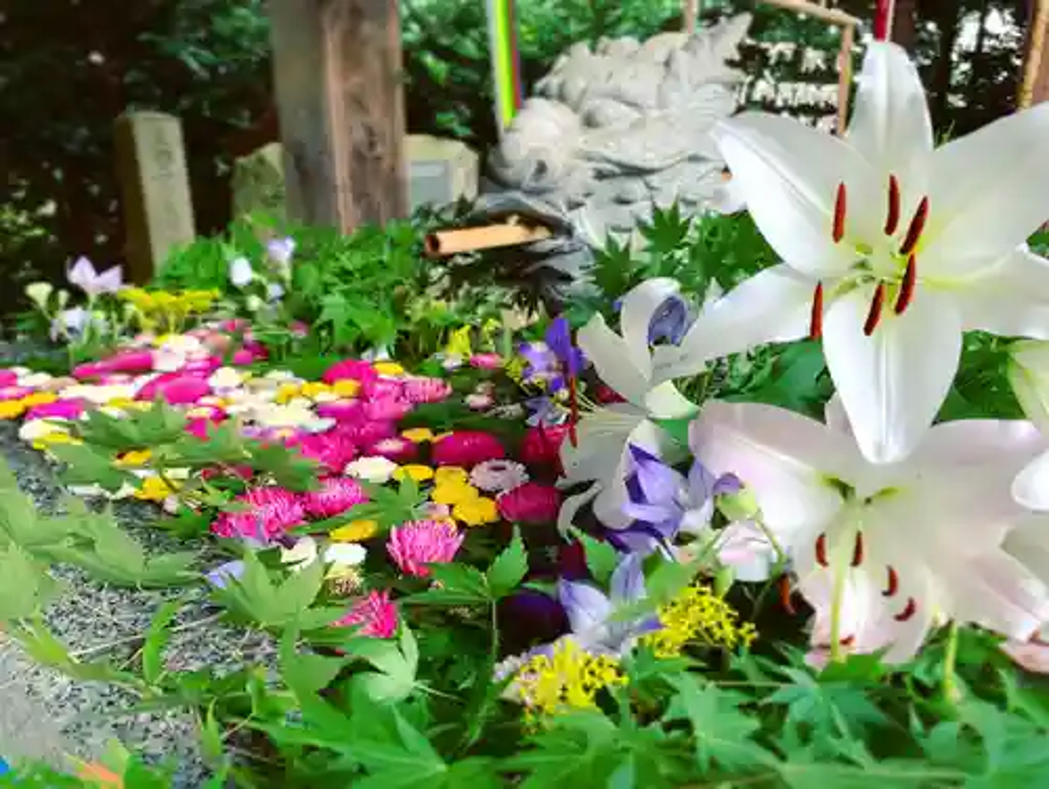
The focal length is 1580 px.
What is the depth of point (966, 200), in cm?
81.2
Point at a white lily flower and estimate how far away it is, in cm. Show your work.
Pixel: (628, 416)
Edge pixels: (598, 517), (653, 280)
Size in pixels = sqrt((653 - 598)^2 + (517 - 280)^2) = 243 px
True size: about 14.8 cm
Depth = focal length * true size / size in pixels = 1580 * 14.8 / 243 = 96.2 cm
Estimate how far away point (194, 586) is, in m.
1.174
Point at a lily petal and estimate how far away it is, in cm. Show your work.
Pixel: (892, 368)
Edge pixels: (884, 462), (922, 290)
Size in pixels = sqrt((922 - 884)^2 + (462 - 290)^2) = 176 px
True size: about 8.9 cm
Depth = focal length * true size / size in pixels = 1580 * 8.9 / 176 = 79.9 cm
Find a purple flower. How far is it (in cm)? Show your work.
Pixel: (668, 502)
Edge pixels: (609, 534), (731, 475)
Size in pixels = sqrt((731 - 609)^2 + (534 - 475)^2) = 136 px
True size: about 7.9 cm
Depth = focal length * true size / size in pixels = 1580 * 7.9 / 136 = 91.8 cm
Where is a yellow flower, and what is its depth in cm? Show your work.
Pixel: (697, 624)
Edge pixels: (643, 638), (752, 624)
Size in pixels = sqrt((752 - 643)^2 + (638 - 624)^2) = 110 px
True size: about 6.3 cm
Depth = focal length * true size / size in pixels = 1580 * 6.3 / 110 = 90.5 cm
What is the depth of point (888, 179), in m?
0.824
